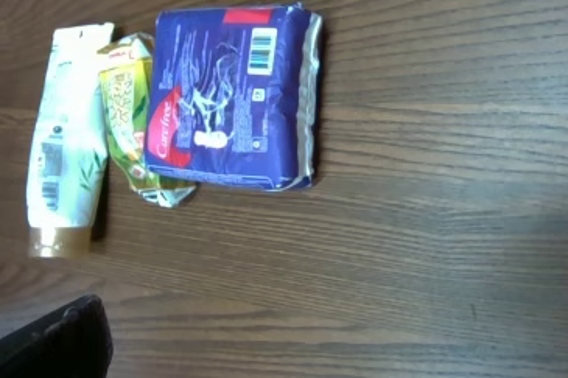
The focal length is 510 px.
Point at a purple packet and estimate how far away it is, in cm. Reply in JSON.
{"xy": [232, 115], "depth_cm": 35.5}
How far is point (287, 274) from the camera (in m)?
0.399
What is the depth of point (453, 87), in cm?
35.7
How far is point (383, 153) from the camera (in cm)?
37.4
